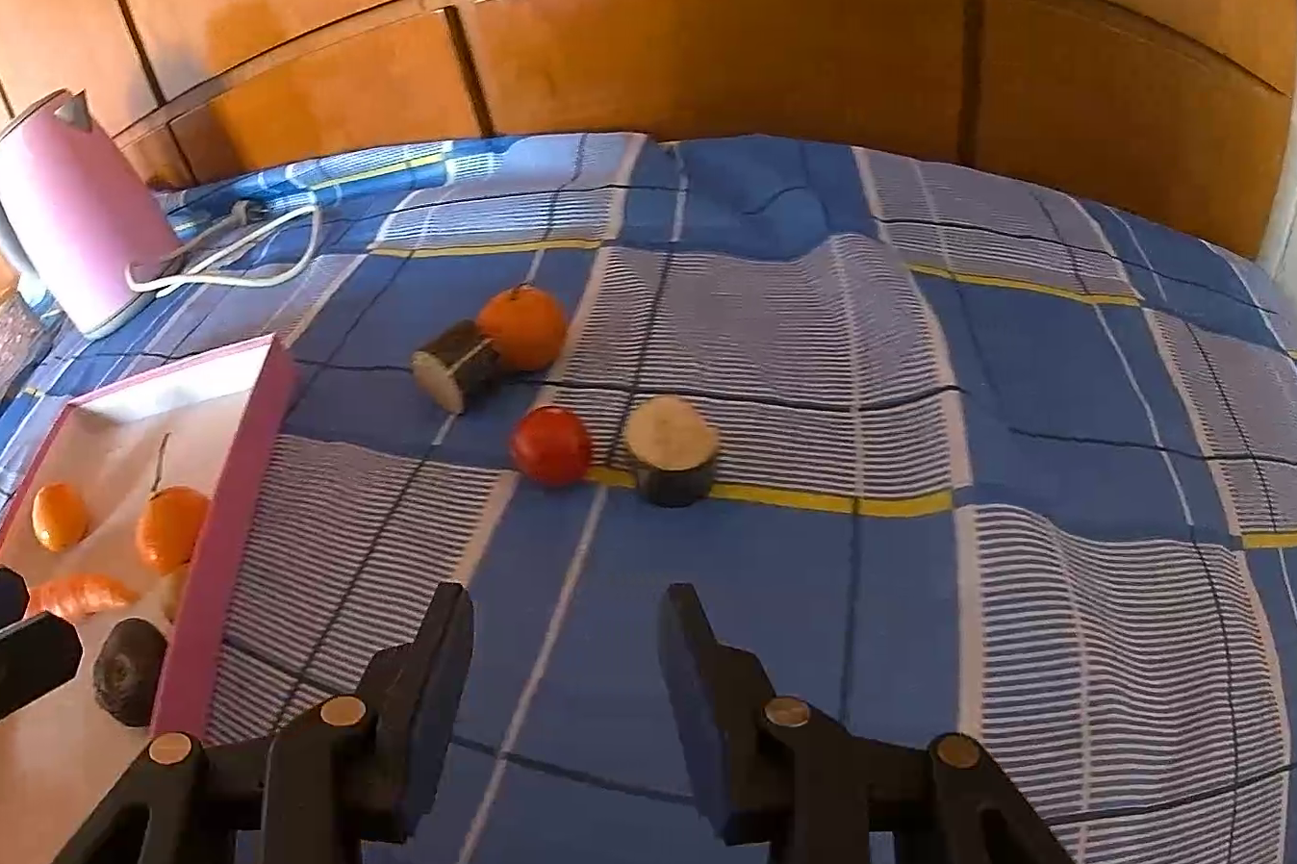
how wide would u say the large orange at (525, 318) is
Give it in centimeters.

3.5 centimeters.

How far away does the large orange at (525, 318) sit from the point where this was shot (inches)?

10.0 inches.

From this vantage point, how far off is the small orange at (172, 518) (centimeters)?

20.2 centimeters.

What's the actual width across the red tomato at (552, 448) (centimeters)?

3.0 centimeters.

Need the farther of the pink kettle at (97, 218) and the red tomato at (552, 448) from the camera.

The pink kettle.

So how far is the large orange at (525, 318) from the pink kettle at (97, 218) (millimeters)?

457 millimeters.

